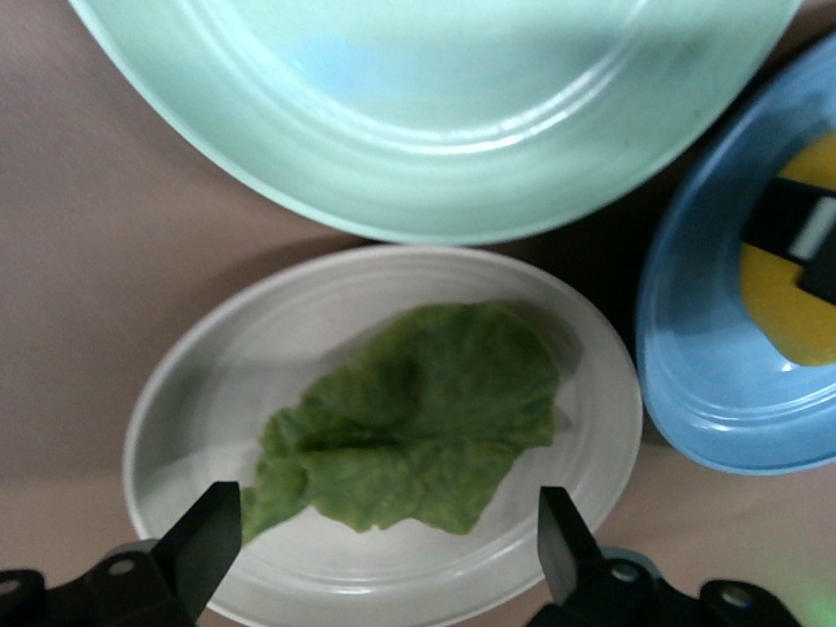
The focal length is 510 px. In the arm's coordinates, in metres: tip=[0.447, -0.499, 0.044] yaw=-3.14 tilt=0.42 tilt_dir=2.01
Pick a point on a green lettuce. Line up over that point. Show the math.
Green lettuce: at (413, 431)
Spot straight below the gripper: (378, 440)
Error right in the image ≈ 0.014 m
Error up in the image ≈ 0.000 m
Image right, in the arm's axes = (cos(yaw), sin(yaw)) = (cos(-3.14), sin(-3.14)) = (-1.000, -0.002)
Image up, in the arm's axes = (-sin(yaw), cos(yaw)) = (0.002, -1.000)
Move = error right * image right + error up * image up = 0.014 * (-1.000, -0.002) + 0.000 * (0.002, -1.000) = (-0.014, 0.000) m
Target = tip + move = (0.447, -0.499) + (-0.014, 0.000) = (0.433, -0.499) m
Length of the move = sqrt((-0.014)^2 + 0.000^2) = 0.014 m
Lined up to begin with (within 0.02 m)? 0.014 < 0.02, so yes
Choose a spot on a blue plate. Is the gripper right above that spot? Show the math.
Blue plate: at (745, 410)
Spot straight below the gripper: (378, 440)
Error right in the image ≈ 0.175 m
Error up in the image ≈ -0.019 m (as if seen from straight overhead; perspective puts the point's pixel above the landing spot)
Image right, in the arm's axes = (cos(yaw), sin(yaw)) = (cos(-3.14), sin(-3.14)) = (-1.000, -0.002)
Image up, in the arm's axes = (-sin(yaw), cos(yaw)) = (0.002, -1.000)
Move = error right * image right + error up * image up = 0.175 * (-1.000, -0.002) + (-0.019) * (0.002, -1.000) = (-0.175, 0.019) m
Target = tip + move = (0.447, -0.499) + (-0.175, 0.019) = (0.272, -0.480) m
Length of the move = sqrt((-0.175)^2 + 0.019^2) = 0.176 m
Lined up (within 0.02 m)? 0.176 >= 0.02, so no
